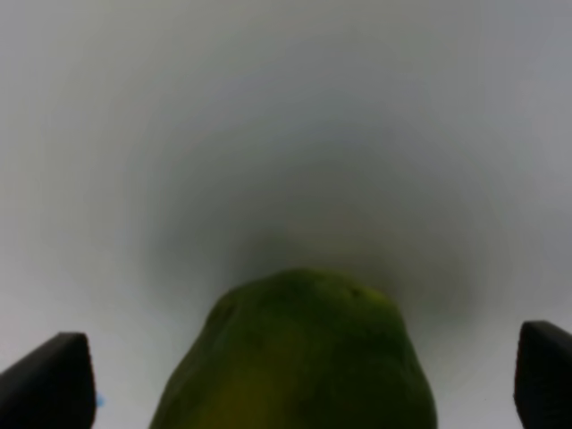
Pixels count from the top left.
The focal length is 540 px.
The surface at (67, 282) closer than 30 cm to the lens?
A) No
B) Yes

B

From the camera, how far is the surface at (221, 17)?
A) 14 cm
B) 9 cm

A

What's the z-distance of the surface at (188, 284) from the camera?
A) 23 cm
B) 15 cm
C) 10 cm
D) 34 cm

B

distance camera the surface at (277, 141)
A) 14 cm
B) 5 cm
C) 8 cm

A

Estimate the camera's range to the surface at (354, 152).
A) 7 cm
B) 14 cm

B

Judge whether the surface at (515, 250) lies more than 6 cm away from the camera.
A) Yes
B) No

A

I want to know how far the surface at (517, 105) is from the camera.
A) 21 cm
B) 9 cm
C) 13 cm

C

